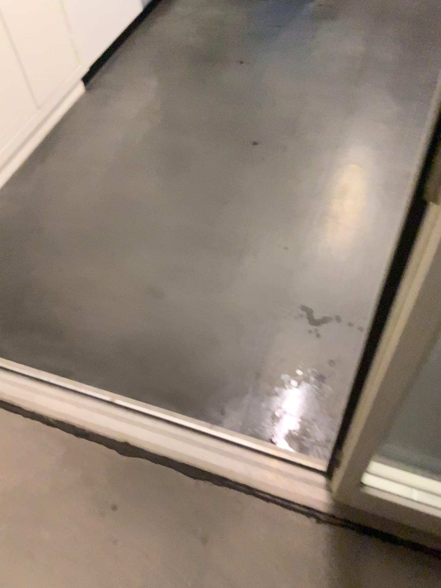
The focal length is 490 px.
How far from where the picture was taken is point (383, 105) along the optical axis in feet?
6.68

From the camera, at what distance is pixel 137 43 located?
2549 millimetres

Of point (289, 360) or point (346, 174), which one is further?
point (346, 174)

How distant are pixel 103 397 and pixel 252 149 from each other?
1139 mm

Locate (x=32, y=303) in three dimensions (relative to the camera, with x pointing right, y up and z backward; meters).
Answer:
(-0.59, -0.05, -1.54)

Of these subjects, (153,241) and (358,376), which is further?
(153,241)

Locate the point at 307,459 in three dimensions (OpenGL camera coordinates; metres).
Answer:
(0.21, -0.40, -1.16)

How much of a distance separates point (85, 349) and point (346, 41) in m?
1.95

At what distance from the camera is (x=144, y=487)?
1146mm

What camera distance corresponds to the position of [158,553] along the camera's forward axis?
106 centimetres

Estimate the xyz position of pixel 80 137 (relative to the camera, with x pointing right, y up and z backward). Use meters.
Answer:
(-0.58, 0.63, -2.07)

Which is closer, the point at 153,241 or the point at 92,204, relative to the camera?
the point at 153,241

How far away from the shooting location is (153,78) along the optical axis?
91.2 inches

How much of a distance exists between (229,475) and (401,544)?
39 centimetres

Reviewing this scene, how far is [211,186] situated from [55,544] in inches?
48.6

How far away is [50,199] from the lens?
1837mm

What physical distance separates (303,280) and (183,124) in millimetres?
955

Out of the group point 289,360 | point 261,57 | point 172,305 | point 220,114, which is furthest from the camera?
point 261,57

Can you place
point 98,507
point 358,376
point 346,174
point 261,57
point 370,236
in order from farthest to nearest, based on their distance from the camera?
point 261,57 → point 346,174 → point 370,236 → point 98,507 → point 358,376

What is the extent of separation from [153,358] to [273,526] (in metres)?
0.54

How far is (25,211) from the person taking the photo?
1811mm

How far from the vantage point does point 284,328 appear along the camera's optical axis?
4.65 feet

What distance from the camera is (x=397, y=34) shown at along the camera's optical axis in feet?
7.84
